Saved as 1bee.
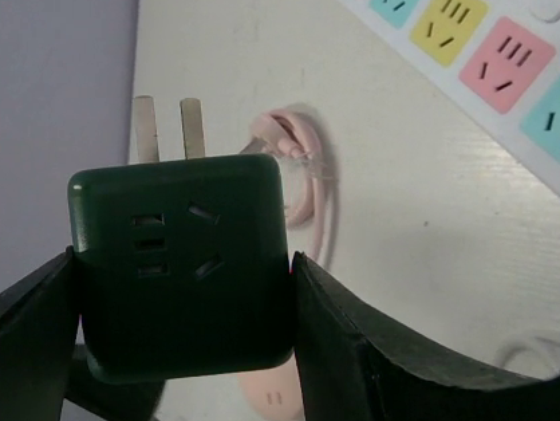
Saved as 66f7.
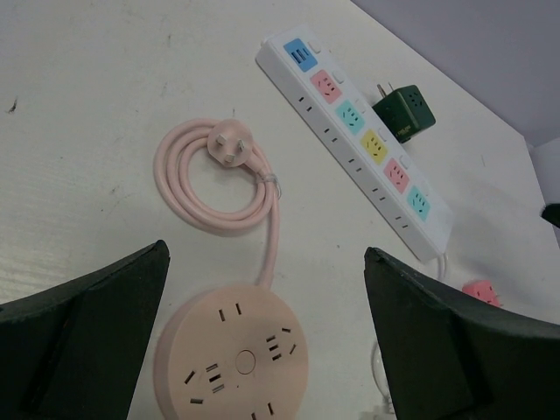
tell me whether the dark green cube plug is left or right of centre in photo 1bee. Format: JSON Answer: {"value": "left"}
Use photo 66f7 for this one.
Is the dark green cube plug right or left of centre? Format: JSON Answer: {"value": "right"}
